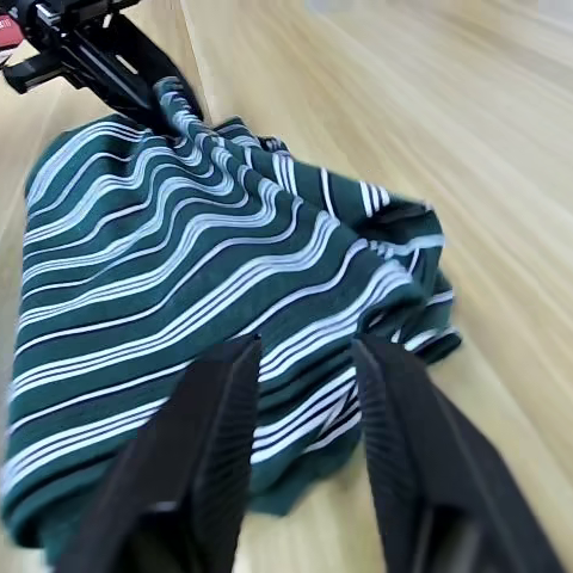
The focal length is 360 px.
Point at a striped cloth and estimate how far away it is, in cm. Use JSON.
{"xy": [170, 245], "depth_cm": 17.8}
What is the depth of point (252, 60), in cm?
37.0
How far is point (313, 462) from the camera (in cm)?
12.5
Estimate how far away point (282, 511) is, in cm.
11.9
